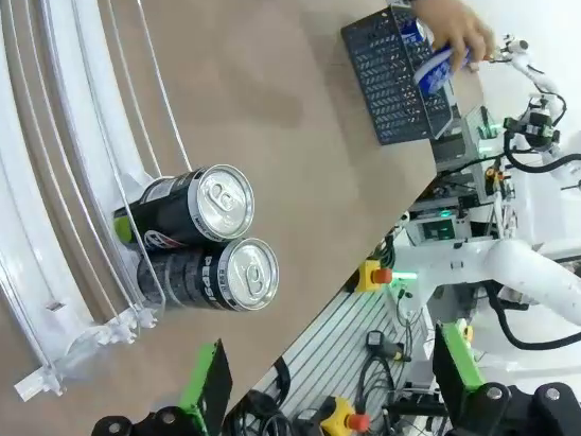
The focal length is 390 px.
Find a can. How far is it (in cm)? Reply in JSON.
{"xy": [199, 207], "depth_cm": 25.4}
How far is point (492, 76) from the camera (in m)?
3.322
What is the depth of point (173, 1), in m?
0.410
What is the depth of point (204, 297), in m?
0.286
